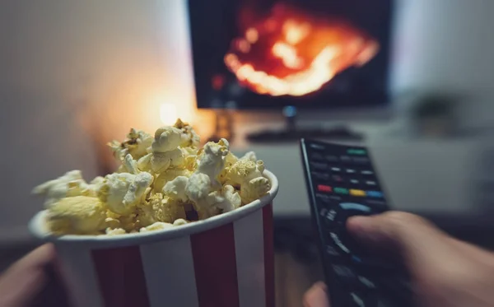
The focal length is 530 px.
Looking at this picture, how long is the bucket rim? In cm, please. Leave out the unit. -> 16.5
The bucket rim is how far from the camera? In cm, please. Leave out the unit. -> 36.0
